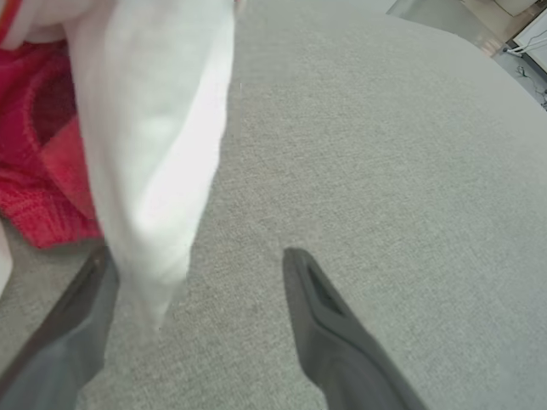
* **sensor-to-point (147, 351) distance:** 14.0 cm
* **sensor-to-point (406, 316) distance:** 23.2 cm
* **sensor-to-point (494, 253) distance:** 33.3 cm
